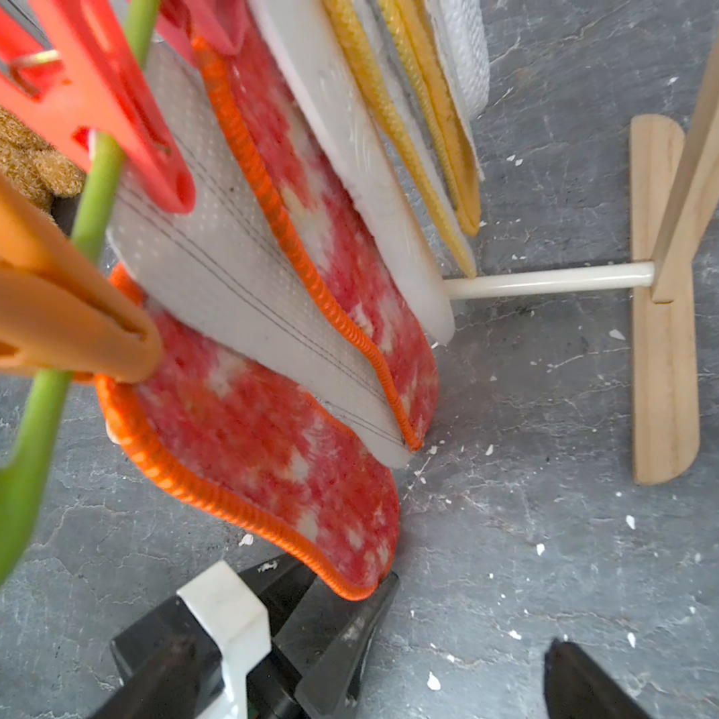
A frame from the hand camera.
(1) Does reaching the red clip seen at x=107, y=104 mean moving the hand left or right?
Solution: left
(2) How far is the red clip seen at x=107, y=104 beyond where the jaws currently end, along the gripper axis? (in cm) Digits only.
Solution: 3.0
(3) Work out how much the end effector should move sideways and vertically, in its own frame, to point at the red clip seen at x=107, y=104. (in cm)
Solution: left by 4.8 and up by 9.6
